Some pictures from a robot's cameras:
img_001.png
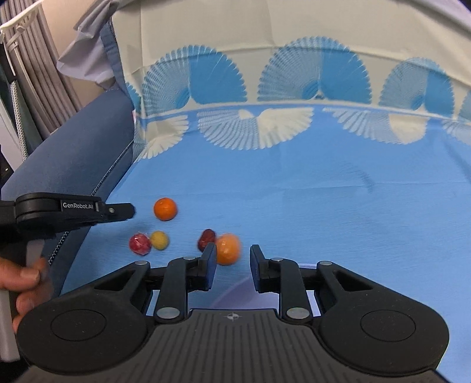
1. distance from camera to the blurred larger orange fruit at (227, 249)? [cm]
In this image, the depth of the blurred larger orange fruit at (227, 249) is roughly 25.4 cm.
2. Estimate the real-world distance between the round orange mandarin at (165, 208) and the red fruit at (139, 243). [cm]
The red fruit at (139, 243) lies at a distance from the round orange mandarin at (165, 208) of about 6.7 cm.
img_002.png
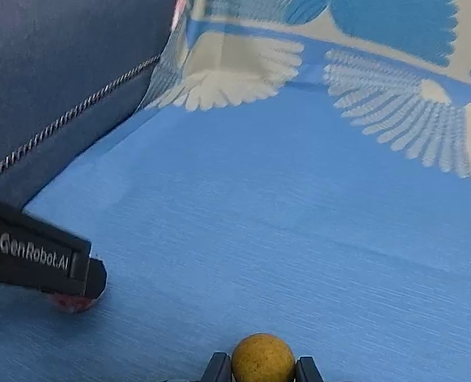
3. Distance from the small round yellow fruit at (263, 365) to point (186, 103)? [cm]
Point (186, 103) and the small round yellow fruit at (263, 365) are 31.3 cm apart.
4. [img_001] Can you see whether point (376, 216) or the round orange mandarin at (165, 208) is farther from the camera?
Checking point (376, 216) against the round orange mandarin at (165, 208), the farther from the camera turns out to be the round orange mandarin at (165, 208).
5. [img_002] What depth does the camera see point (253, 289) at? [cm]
From the lens, point (253, 289) is about 22.2 cm away.
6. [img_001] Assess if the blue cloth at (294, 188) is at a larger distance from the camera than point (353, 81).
no
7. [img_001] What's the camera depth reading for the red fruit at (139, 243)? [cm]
Looking through the camera, the red fruit at (139, 243) is about 28.4 cm away.
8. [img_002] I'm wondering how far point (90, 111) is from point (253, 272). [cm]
The Euclidean distance from point (253, 272) to point (90, 111) measures 21.1 cm.
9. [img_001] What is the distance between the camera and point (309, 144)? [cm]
From where the picture was taken, point (309, 144) is about 38.4 cm away.
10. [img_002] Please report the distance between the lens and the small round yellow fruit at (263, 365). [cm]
Seen from the camera, the small round yellow fruit at (263, 365) lies at a depth of 12.6 cm.
